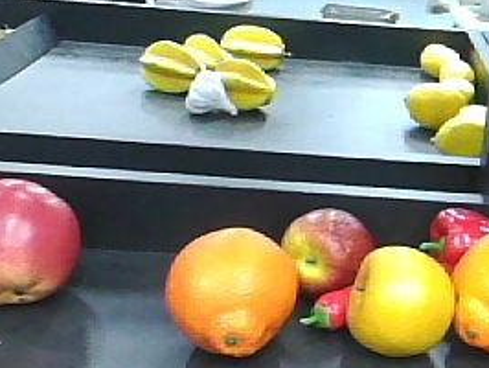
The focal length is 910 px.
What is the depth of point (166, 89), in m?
1.345
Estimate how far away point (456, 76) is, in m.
1.429
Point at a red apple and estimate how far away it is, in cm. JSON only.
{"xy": [15, 245], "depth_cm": 68.8}
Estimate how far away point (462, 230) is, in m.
0.784
